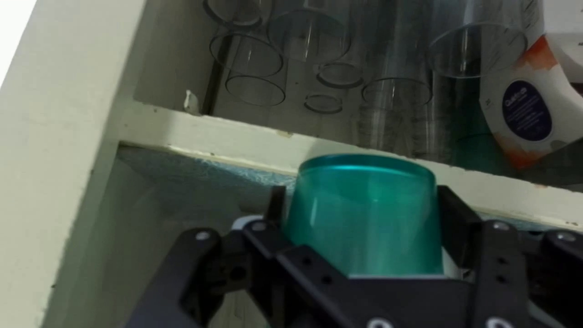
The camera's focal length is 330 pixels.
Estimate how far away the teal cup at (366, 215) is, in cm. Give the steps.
Actual size: about 6.4 cm
Endpoints: (288, 215), (438, 215)
Apparent size = 438 - 288 = 150 px
Depth = focal length * actual size / apparent size = 330 * 6.4 / 150 = 14.1 cm
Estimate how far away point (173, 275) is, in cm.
9.4
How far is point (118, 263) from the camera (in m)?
0.25
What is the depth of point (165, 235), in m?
0.26
